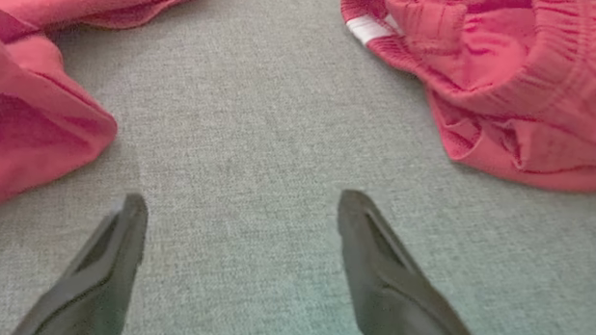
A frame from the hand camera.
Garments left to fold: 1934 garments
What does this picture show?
Pinkish-red cloth items lie on the left and right of a grey fabric-like surface, with two dark gripper fingers reaching in from the bottom.
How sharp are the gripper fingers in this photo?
They look blurry and out of focus.
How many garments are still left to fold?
There are 1934 garments left to fold.
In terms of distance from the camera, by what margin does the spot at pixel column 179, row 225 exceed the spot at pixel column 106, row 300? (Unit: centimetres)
~7.3 centimeters.
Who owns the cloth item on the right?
Can't tell from the photo.
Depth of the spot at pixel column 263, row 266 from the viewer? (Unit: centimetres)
~14.7 centimeters.
